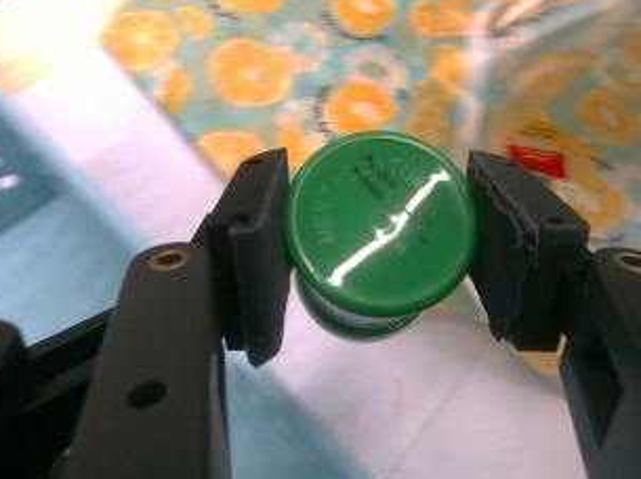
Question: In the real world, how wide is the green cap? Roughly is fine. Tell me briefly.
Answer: Close to 0.04 m.

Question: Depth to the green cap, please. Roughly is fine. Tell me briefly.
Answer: Maybe 0.09 m.

